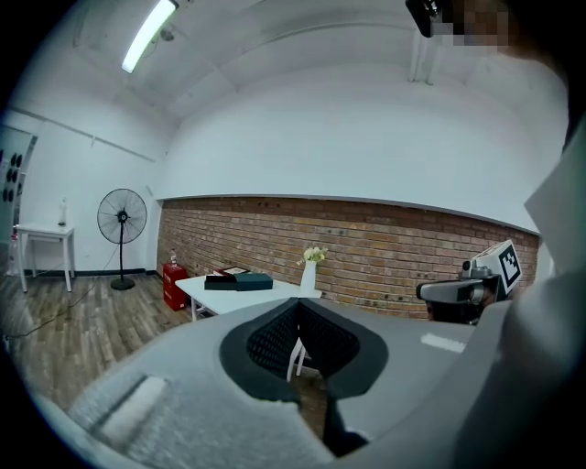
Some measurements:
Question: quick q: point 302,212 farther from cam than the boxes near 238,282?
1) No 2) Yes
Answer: 2)

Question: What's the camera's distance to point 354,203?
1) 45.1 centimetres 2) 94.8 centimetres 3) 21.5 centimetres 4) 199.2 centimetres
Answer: 2)

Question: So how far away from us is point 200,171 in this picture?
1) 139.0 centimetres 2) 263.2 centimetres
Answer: 1)

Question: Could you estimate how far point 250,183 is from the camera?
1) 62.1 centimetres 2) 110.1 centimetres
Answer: 2)

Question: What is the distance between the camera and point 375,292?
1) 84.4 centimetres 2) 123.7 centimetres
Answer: 1)

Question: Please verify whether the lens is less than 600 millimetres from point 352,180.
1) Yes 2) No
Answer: 2)

